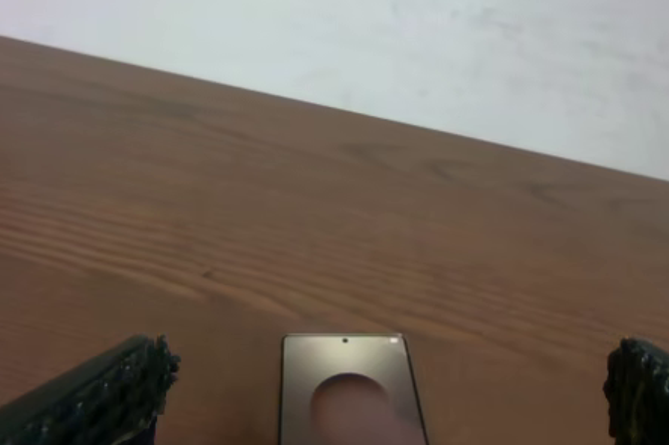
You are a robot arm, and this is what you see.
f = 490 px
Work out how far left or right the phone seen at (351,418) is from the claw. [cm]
2.0 cm left

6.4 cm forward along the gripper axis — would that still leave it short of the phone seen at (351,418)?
yes

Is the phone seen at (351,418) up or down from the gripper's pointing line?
down

